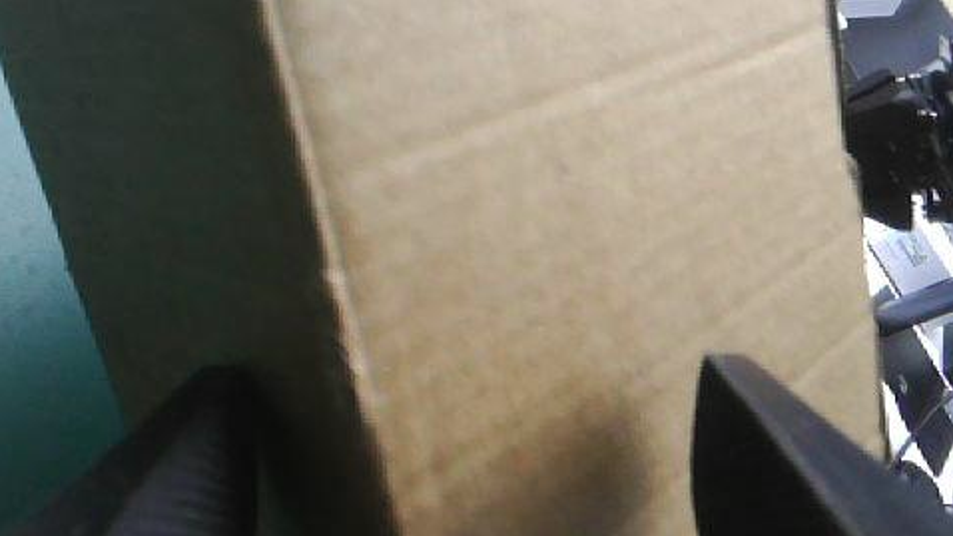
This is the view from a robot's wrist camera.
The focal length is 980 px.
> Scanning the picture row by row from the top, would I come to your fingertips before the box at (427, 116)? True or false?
false
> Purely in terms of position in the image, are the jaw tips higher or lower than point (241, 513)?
higher
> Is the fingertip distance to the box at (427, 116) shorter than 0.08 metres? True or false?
true
